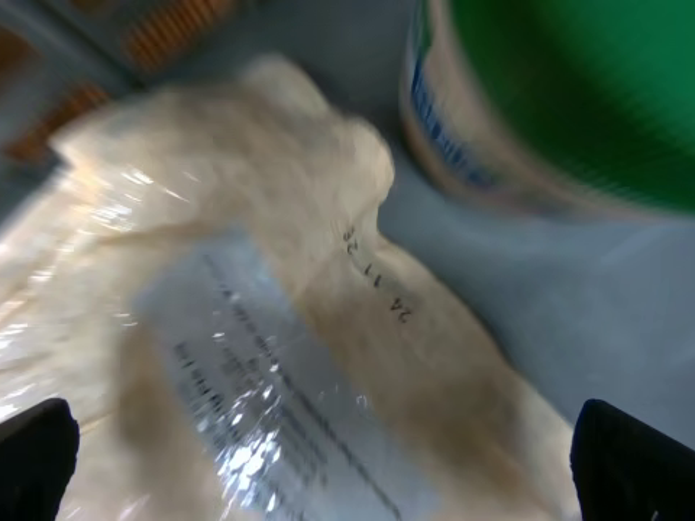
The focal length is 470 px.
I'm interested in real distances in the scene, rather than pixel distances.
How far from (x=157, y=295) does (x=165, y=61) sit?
6.0 centimetres

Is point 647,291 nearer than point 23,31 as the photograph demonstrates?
No

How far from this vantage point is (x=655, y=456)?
71 mm

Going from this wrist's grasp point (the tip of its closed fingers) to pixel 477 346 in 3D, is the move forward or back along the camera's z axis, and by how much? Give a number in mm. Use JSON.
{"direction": "forward", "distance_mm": 27}

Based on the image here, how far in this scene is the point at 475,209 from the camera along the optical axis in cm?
11.9

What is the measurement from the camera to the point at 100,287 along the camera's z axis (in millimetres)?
124

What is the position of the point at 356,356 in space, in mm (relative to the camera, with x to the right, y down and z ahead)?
(2, 25, 123)

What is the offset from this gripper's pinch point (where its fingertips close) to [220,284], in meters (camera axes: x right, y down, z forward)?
(-0.025, -0.028, 0.029)

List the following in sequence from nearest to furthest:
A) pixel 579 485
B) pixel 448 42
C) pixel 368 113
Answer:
1. pixel 448 42
2. pixel 579 485
3. pixel 368 113

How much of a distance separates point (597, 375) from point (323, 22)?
0.363 feet

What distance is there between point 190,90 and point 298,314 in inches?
2.49

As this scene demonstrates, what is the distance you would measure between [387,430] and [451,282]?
4.1 cm

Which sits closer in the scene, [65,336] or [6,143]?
[6,143]

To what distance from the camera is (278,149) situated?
0.382 feet

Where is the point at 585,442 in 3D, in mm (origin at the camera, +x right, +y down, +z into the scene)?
(40, 31, 83)

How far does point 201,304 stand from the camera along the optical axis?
0.12m

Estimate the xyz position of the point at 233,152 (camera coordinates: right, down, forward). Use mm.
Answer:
(-28, -27, 115)

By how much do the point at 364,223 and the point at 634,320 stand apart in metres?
0.07

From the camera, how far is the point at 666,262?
0.392 feet

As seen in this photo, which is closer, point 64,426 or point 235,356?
point 64,426

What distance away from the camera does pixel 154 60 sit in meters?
0.11

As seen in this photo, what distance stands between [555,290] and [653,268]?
0.02 m

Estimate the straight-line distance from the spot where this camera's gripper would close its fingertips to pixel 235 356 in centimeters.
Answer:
3.5

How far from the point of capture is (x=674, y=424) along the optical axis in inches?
4.80

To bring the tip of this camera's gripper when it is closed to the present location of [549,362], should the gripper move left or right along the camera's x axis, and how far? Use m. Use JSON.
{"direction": "right", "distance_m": 0.059}

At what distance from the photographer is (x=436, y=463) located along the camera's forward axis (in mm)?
118

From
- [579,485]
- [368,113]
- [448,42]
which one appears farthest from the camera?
[368,113]
